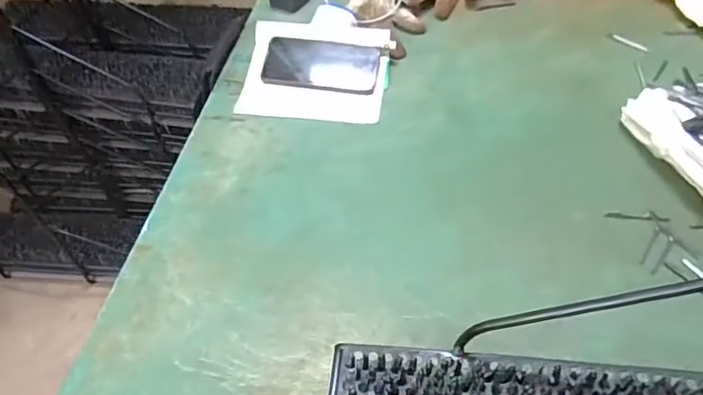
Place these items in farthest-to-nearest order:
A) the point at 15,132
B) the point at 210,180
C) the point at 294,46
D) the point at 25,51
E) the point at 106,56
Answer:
1. the point at 15,132
2. the point at 106,56
3. the point at 25,51
4. the point at 294,46
5. the point at 210,180

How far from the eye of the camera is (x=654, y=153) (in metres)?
0.626

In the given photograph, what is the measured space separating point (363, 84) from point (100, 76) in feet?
2.032

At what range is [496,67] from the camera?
0.797 meters

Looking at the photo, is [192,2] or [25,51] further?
[192,2]

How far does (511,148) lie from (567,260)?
0.179 m

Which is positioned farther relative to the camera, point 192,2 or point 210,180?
point 192,2

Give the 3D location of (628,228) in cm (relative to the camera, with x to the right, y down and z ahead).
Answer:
(29.7, 3.3, 57.2)

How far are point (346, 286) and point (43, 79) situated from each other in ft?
2.870

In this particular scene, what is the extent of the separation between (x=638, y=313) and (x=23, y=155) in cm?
132.7

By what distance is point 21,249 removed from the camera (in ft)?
4.278

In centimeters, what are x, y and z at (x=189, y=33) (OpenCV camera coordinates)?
(-36.6, -36.9, 120.3)

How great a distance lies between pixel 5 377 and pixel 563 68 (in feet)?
4.057

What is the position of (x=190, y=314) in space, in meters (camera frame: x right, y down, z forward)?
(-0.159, 0.116, 0.529)

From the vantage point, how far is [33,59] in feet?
3.391

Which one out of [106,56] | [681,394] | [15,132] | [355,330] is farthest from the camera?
[15,132]

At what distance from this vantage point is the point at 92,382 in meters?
0.483

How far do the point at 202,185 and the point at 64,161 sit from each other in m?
0.838

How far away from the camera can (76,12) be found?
1193 millimetres

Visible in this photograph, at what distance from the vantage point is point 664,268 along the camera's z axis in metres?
0.542

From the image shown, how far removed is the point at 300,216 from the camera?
60.8 cm

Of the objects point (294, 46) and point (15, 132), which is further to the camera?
point (15, 132)

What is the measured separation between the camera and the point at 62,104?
1.120m
